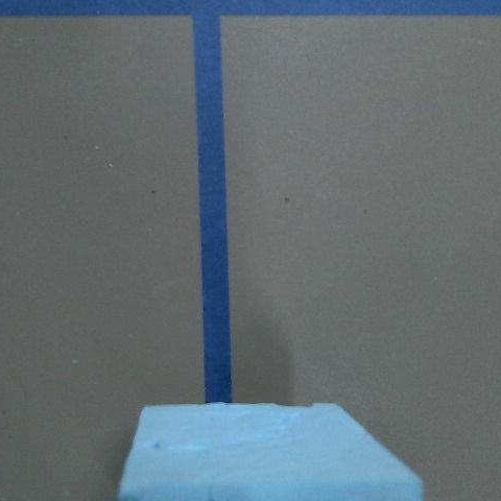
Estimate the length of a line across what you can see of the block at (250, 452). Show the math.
True span ≈ 6.5 cm
Edges: (130, 452), (389, 452)
Span in pixels = 389 - 130 = 259 px
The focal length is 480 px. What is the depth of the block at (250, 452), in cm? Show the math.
Distance from the camera = focal length * true span / span in pixels = 480 * 6.5 / 259 = 12.0 cm
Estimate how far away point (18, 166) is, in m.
0.17
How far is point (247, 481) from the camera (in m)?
0.10
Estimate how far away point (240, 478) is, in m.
0.10
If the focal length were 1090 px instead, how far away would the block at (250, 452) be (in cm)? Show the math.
Distance from the camera = focal length * true span / span in pixels = 1090 * 6.5 / 259 = 27.4 cm
